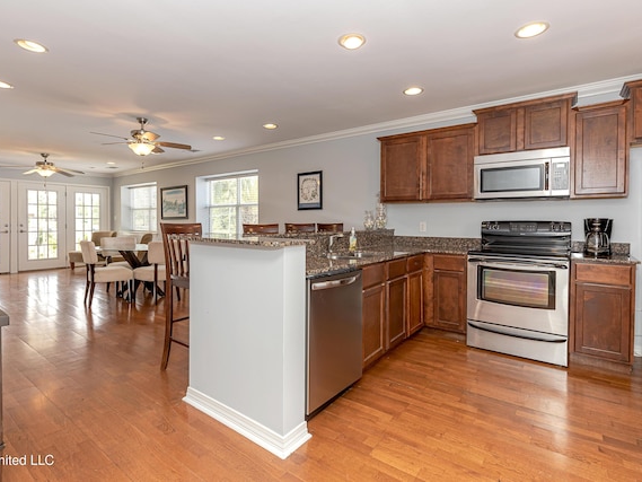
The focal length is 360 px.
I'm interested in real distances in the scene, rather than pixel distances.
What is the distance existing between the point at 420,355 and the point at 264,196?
3.70 metres

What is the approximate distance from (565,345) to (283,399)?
2423 millimetres

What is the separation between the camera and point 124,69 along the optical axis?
9.41ft

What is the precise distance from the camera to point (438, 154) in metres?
3.84

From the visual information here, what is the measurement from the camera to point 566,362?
293cm

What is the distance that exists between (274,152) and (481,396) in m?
4.48

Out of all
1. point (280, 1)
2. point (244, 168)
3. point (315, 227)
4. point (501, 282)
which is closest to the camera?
point (280, 1)

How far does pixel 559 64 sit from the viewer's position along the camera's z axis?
283 cm

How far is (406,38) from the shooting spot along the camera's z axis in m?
2.43

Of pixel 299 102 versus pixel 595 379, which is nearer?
pixel 595 379

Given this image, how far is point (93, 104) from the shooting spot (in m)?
3.70

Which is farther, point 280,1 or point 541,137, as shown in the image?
point 541,137

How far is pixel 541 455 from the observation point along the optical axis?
1818mm

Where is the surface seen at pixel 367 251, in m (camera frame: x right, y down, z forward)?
(0.48, 0.11, 3.82)

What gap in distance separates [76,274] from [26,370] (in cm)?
559

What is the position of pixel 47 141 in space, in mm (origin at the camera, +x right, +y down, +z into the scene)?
(-4121, -1497, 5418)

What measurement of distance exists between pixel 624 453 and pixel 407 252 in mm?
2057

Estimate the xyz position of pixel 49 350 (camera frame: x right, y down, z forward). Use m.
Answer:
(-2.36, 0.95, 3.12)

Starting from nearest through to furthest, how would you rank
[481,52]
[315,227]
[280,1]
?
[280,1]
[481,52]
[315,227]

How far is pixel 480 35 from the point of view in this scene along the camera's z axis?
7.81ft

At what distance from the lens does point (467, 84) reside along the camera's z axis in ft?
10.6

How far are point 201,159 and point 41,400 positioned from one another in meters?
5.18
